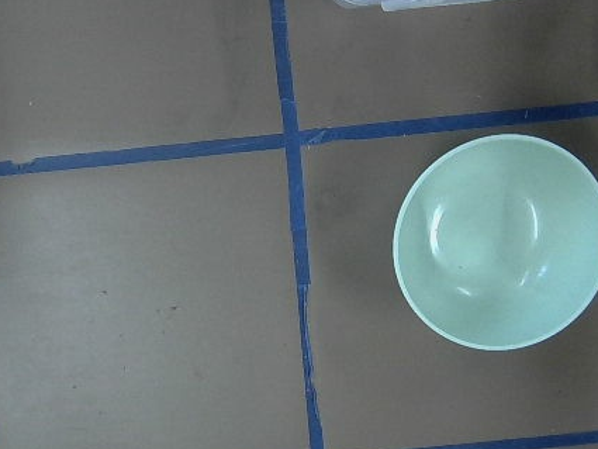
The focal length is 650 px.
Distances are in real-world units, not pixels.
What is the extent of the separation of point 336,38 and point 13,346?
12.36 inches

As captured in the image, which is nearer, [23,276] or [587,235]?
[587,235]

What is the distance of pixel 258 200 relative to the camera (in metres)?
0.45

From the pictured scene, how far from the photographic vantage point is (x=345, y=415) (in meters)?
0.48

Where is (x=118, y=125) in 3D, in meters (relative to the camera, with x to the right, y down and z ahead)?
(-0.122, -0.067, 0.442)

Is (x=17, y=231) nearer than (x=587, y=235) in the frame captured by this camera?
No

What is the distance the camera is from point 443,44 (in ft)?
1.45

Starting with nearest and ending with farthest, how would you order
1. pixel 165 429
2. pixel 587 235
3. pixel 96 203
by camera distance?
pixel 587 235 → pixel 96 203 → pixel 165 429

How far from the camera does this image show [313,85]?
442 mm

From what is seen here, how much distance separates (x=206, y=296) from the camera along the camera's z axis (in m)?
0.46

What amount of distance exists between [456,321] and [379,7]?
0.21 m

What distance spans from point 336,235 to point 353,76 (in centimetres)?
10.9

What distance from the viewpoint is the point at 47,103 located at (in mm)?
437

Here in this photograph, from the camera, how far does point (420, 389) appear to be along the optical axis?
0.48 metres

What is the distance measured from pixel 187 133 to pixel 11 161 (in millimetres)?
122

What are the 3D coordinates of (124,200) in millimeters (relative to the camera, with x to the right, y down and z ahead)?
(-121, -17, 450)

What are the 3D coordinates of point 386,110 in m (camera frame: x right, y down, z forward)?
(0.059, -0.077, 0.447)

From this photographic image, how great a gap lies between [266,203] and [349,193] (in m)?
0.06

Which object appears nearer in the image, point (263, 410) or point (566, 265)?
point (566, 265)

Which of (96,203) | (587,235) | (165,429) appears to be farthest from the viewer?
(165,429)

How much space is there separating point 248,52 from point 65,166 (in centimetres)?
14.7

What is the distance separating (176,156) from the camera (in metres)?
0.45

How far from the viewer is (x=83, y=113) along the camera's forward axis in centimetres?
43.9
